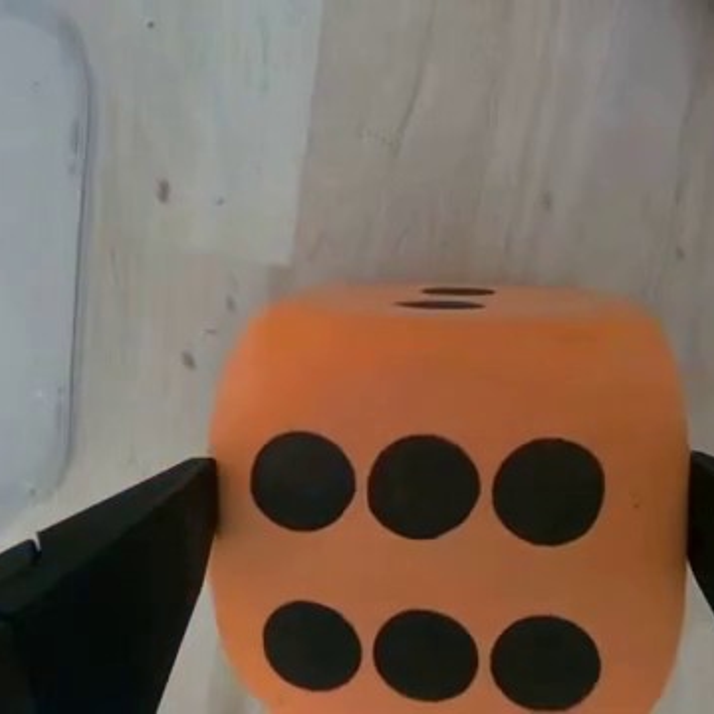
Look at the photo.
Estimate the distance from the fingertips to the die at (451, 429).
approximately 16 millimetres
